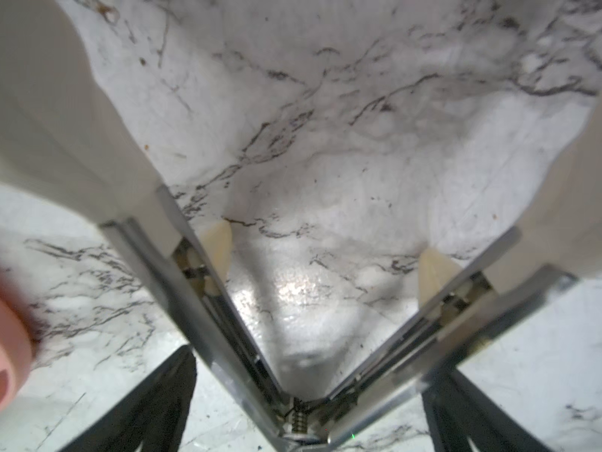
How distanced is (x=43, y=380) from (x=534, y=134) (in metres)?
0.236

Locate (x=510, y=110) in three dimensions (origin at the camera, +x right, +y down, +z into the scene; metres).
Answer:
(0.069, -0.035, 0.079)

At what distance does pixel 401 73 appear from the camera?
7.6 centimetres

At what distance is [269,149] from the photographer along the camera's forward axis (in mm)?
87

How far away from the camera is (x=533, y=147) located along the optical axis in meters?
0.083

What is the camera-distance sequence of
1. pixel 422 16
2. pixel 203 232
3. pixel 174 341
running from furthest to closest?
1. pixel 174 341
2. pixel 203 232
3. pixel 422 16

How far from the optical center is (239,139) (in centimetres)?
8.6

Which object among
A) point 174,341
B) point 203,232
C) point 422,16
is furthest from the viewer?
point 174,341

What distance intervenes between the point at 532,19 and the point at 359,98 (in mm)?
53

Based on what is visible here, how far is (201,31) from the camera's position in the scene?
0.244 ft

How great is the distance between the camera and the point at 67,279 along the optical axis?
0.109 meters

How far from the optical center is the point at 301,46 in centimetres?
7.5

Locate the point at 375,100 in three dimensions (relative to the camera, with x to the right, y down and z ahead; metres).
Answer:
(0.024, -0.038, 0.079)

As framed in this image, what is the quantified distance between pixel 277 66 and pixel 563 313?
0.495 ft

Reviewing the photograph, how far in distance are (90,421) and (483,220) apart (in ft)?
0.707

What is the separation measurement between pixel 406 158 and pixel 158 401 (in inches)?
4.15

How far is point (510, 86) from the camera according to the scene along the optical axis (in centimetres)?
7.6

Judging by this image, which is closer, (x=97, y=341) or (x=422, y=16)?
(x=422, y=16)

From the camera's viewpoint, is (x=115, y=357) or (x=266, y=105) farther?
(x=115, y=357)

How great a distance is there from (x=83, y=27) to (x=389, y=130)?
0.322 ft

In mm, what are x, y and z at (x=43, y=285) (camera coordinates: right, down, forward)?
(-108, 23, 110)

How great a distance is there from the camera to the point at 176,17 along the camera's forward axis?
0.073 metres

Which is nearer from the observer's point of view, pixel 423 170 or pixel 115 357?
pixel 423 170
